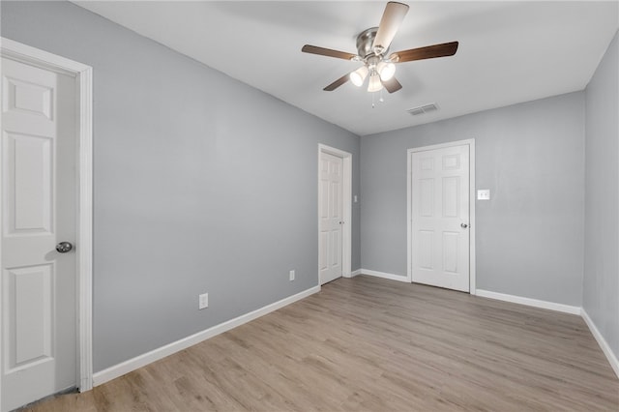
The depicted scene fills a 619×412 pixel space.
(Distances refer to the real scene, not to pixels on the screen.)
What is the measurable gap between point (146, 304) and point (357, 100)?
3066 millimetres

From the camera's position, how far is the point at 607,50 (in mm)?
2193

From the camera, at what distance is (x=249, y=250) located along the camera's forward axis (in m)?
2.86

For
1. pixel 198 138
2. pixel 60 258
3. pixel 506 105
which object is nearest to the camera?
pixel 60 258

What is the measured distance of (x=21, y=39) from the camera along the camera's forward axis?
1.54 m

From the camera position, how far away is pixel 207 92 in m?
2.48

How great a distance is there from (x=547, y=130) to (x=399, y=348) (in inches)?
125

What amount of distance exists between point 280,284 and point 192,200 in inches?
59.4

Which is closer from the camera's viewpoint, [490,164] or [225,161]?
[225,161]

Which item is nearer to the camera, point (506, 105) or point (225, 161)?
point (225, 161)

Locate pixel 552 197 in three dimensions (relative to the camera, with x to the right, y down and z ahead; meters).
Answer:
(2.95, -0.10, 3.16)

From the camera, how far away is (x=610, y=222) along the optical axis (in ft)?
6.93

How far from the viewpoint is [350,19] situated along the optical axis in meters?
1.87

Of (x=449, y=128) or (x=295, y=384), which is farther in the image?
(x=449, y=128)

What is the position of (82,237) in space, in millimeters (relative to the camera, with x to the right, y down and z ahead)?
(-1514, 210, 1743)

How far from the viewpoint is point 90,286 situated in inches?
69.6

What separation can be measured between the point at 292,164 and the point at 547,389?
306 cm

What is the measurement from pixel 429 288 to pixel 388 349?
2047 millimetres

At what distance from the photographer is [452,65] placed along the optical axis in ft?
8.06

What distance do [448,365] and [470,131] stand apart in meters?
3.11

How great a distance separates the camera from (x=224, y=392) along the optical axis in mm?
1763

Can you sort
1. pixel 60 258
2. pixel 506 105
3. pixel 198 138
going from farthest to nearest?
pixel 506 105 > pixel 198 138 > pixel 60 258

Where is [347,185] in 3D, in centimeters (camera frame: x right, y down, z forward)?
(67, -36, 457)
